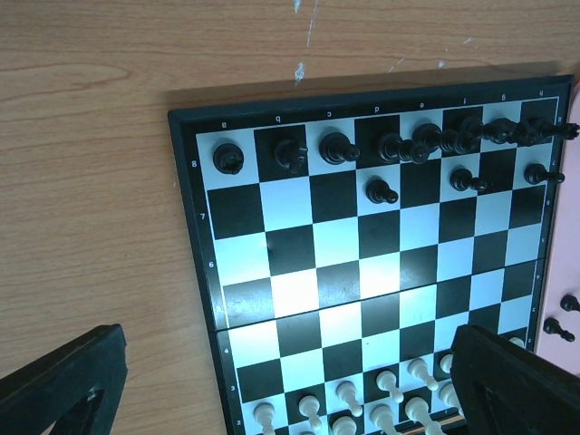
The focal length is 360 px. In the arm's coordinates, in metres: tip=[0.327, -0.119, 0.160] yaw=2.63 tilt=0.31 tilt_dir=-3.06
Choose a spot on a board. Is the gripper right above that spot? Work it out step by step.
Board: at (331, 287)
Spot straight below the gripper: (233, 222)
Offset right in the picture ≈ 0.066 m
Offset up in the picture ≈ -0.052 m
Picture right, in the arm's axes = (cos(yaw), sin(yaw)) = (cos(2.63), sin(2.63)) = (-0.872, 0.490)
Picture up, in the arm's axes = (-sin(yaw), cos(yaw)) = (-0.490, -0.872)
Move = offset right * picture right + offset up * picture up = 0.066 * (-0.872, 0.490) + (-0.052) * (-0.490, -0.872) = (-0.032, 0.078) m
Target = tip + move = (0.327, -0.119) + (-0.032, 0.078) = (0.295, -0.041) m
Length of the move = sqrt((-0.032)^2 + 0.078^2) = 0.084 m
Lined up (within 0.02 m)? 0.084 >= 0.02, so no
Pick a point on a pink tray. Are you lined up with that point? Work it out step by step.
Pink tray: at (563, 281)
Spot straight below the gripper: (233, 222)
Offset right in the picture ≈ 0.300 m
Offset up in the picture ≈ -0.081 m
Picture right, in the arm's axes = (cos(yaw), sin(yaw)) = (cos(2.63), sin(2.63)) = (-0.872, 0.490)
Picture up, in the arm's axes = (-sin(yaw), cos(yaw)) = (-0.490, -0.872)
Move = offset right * picture right + offset up * picture up = 0.300 * (-0.872, 0.490) + (-0.081) * (-0.490, -0.872) = (-0.222, 0.218) m
Target = tip + move = (0.327, -0.119) + (-0.222, 0.218) = (0.105, 0.099) m
Length of the move = sqrt((-0.222)^2 + 0.218^2) = 0.311 m
Lined up (within 0.02 m)? 0.311 >= 0.02, so no
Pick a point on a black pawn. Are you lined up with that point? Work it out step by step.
Black pawn: at (536, 174)
Spot straight below the gripper: (233, 222)
Offset right in the picture ≈ 0.221 m
Offset up in the picture ≈ 0.023 m
Picture right, in the arm's axes = (cos(yaw), sin(yaw)) = (cos(2.63), sin(2.63)) = (-0.872, 0.490)
Picture up, in the arm's axes = (-sin(yaw), cos(yaw)) = (-0.490, -0.872)
Move = offset right * picture right + offset up * picture up = 0.221 * (-0.872, 0.490) + 0.023 * (-0.490, -0.872) = (-0.204, 0.088) m
Target = tip + move = (0.327, -0.119) + (-0.204, 0.088) = (0.123, -0.031) m
Length of the move = sqrt((-0.204)^2 + 0.088^2) = 0.222 m
Lined up (within 0.02 m)? 0.222 >= 0.02, so no
